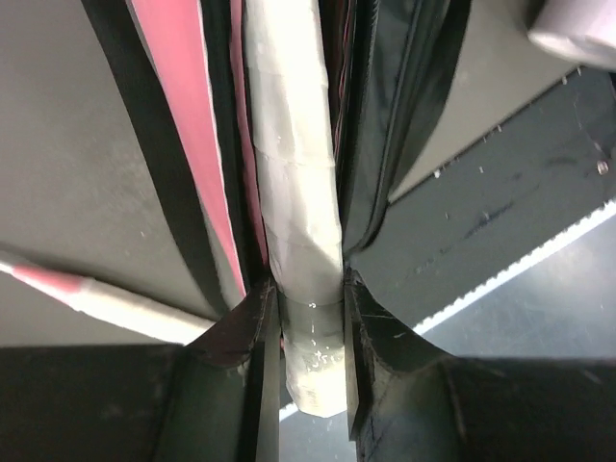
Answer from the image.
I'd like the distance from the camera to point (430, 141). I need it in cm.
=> It's 26.2 cm away.
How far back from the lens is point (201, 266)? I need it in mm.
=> It's roughly 292 mm from the lens.
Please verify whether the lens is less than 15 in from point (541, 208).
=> Yes.
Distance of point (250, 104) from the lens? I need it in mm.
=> About 106 mm from the camera.
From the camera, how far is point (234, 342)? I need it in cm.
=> Estimated at 7.7 cm.
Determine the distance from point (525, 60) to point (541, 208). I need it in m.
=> roughly 0.116 m
